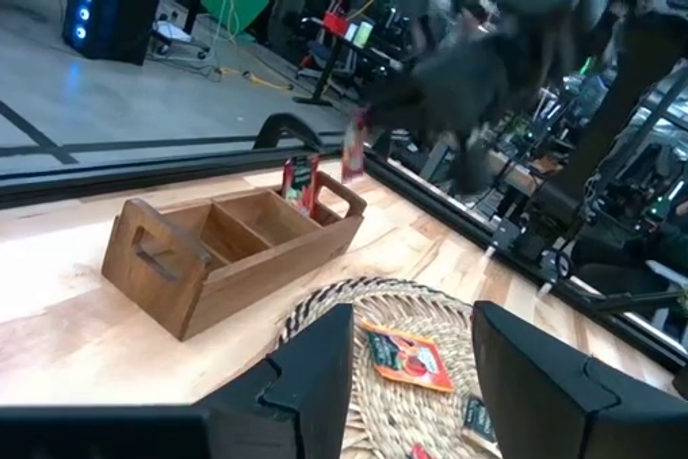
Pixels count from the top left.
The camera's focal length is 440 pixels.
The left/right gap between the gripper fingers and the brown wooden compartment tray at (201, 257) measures 4.5 inches to the left.
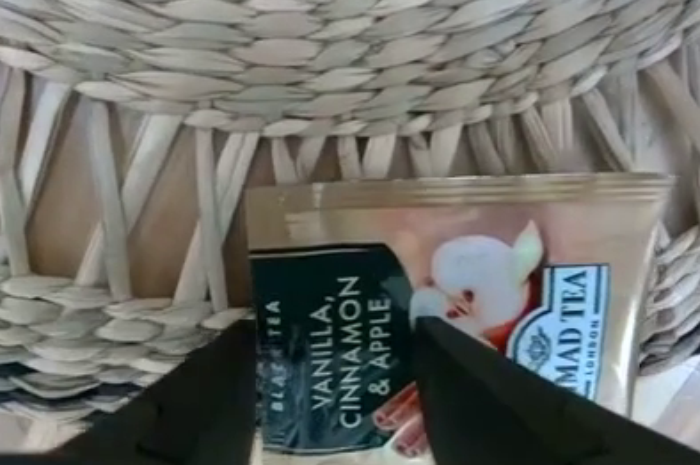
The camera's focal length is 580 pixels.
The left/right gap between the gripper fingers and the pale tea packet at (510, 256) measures 1.2 inches to the right.
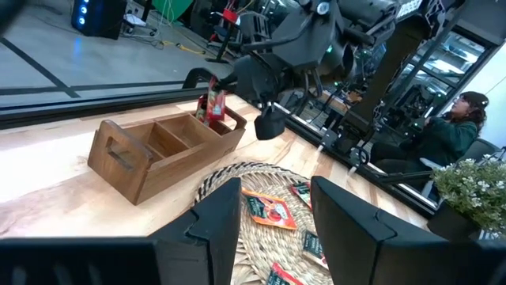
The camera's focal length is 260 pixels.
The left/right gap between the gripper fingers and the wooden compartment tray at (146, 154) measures 4.7 inches to the left.
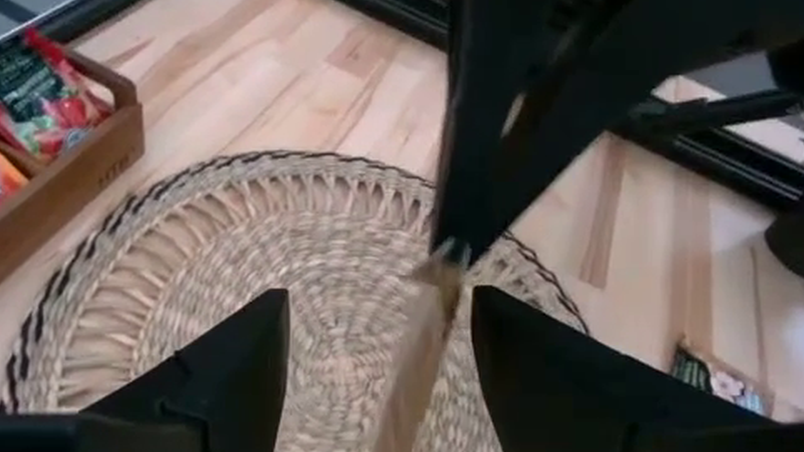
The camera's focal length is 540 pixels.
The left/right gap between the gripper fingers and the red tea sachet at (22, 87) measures 8.1 inches to the left.
